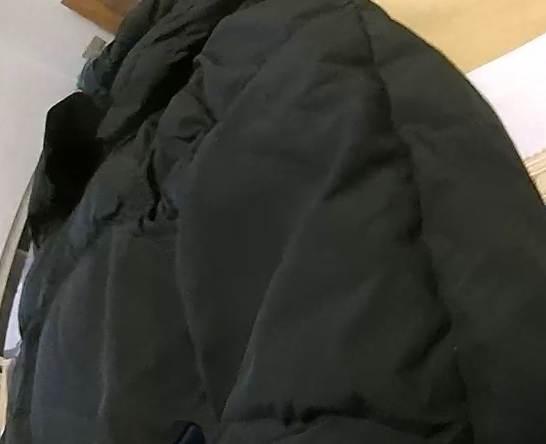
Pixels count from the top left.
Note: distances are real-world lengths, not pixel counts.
How much is the distance from point (300, 280) to point (284, 310)?
=> 0.7cm
distance from camera to point (370, 167)?
=> 9.6cm
Length of the straight line joining point (458, 232) and point (453, 202)?
=> 0.8cm
What distance is point (284, 310) from the camera at?
=> 8.8cm
Find the distance between point (455, 392) and the camera.
=> 6.6cm
Point (458, 232) is how far from the camera?
=> 8.3cm
Next, the distance between point (455, 392) and point (402, 229).
=> 3.6cm
What's the depth to point (453, 202)?
=> 8.7cm
